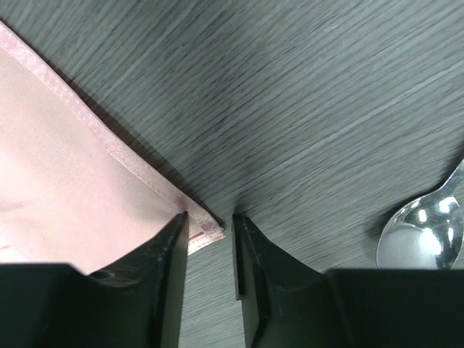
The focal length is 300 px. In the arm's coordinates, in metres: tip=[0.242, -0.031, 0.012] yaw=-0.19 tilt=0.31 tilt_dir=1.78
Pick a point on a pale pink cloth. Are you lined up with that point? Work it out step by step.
Pale pink cloth: pixel (60, 191)
Spot straight below the gripper: (211, 220)
Offset right in the picture ≈ -0.077 m
Offset up in the picture ≈ 0.010 m
Picture right, in the arm's axes = (cos(yaw), sin(yaw)) = (cos(-0.19), sin(-0.19)) = (0.982, -0.189)
Picture up, in the arm's axes = (-sin(yaw), cos(yaw)) = (0.189, 0.982)
Move = offset right × picture right + offset up × picture up = -0.077 × (0.982, -0.189) + 0.010 × (0.189, 0.982) = (-0.074, 0.024) m
New position = tip + move = (0.242, -0.031) + (-0.074, 0.024) = (0.168, -0.007) m
Distance to move = √((-0.074)² + 0.024²) = 0.078 m
Lined up (within 0.02 m)? 0.078 ≥ 0.02, so no
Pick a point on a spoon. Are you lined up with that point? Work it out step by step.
Spoon: pixel (421, 236)
Spot straight below the gripper: (211, 220)
Offset right in the picture ≈ 0.092 m
Offset up in the picture ≈ 0.011 m (measured parallel to the ground, though from here the point appears below the landing spot)
Picture right, in the arm's axes = (cos(yaw), sin(yaw)) = (cos(-0.19), sin(-0.19)) = (0.982, -0.189)
Picture up, in the arm's axes = (-sin(yaw), cos(yaw)) = (0.189, 0.982)
Move = offset right × picture right + offset up × picture up = 0.092 × (0.982, -0.189) + 0.011 × (0.189, 0.982) = (0.092, -0.007) m
New position = tip + move = (0.242, -0.031) + (0.092, -0.007) = (0.334, -0.038) m
Distance to move = √(0.092² + (-0.007)²) = 0.092 m
Lined up (within 0.02 m)? 0.092 ≥ 0.02, so no
